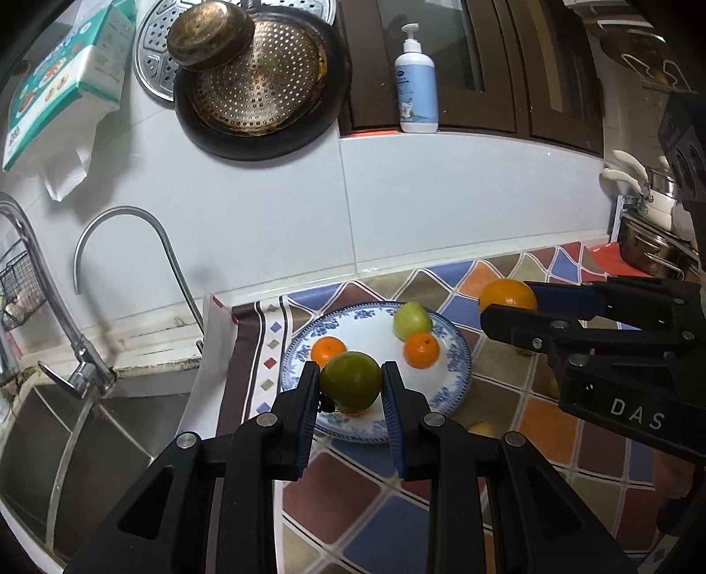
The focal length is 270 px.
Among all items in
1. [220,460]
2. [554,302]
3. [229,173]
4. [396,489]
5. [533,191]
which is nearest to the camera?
[220,460]

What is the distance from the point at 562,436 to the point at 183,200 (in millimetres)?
536

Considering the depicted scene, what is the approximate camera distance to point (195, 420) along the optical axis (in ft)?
0.82

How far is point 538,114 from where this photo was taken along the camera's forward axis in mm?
369

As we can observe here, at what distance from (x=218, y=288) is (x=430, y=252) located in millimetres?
344

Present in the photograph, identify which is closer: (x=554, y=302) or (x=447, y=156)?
(x=554, y=302)

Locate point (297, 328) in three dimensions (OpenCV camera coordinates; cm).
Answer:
(-7.6, 4.2, 38.9)

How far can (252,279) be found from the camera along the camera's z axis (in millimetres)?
394

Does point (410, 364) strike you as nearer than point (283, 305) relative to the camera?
Yes

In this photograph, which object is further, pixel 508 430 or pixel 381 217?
pixel 381 217

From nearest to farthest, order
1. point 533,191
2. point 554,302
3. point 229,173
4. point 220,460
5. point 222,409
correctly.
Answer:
1. point 220,460
2. point 554,302
3. point 222,409
4. point 229,173
5. point 533,191

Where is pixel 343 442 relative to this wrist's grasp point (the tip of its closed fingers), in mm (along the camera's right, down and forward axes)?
(-5, 99, 99)

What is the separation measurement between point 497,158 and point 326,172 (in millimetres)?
283

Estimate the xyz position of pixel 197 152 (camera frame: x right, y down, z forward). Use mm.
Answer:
(-204, -196, 281)

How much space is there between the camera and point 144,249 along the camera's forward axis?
1.080 feet

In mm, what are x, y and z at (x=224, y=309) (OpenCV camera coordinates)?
(-179, 14, 359)

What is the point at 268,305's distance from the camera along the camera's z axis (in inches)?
15.04

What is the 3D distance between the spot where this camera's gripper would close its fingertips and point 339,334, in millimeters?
231

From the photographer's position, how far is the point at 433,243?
0.42 metres

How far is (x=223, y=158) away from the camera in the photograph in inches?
11.63

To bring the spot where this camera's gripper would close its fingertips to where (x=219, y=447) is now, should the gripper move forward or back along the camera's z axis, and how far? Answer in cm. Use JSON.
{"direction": "back", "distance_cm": 6.2}

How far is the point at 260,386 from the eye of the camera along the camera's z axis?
30.2cm

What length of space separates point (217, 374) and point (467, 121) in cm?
56.5

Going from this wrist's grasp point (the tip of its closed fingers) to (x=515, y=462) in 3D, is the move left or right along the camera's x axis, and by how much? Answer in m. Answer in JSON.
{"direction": "right", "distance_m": 0.045}

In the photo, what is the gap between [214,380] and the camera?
295 millimetres

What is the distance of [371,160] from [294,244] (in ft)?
0.53

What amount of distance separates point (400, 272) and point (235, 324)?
264 millimetres
